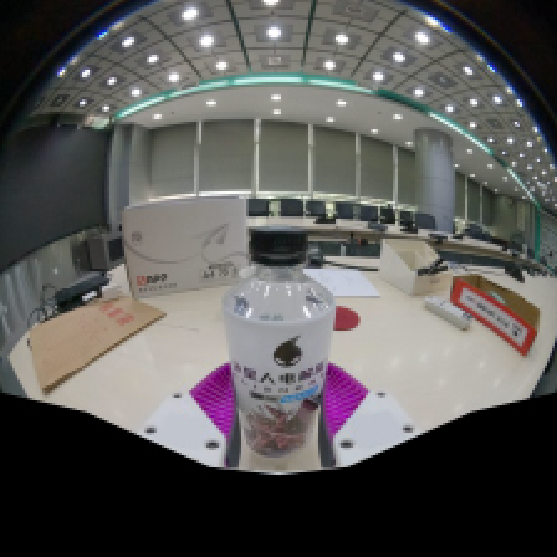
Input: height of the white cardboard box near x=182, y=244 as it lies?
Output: 0.212 meters.
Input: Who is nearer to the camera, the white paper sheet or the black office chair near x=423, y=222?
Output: The white paper sheet.
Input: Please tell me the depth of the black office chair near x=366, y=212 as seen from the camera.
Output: 5.283 meters.
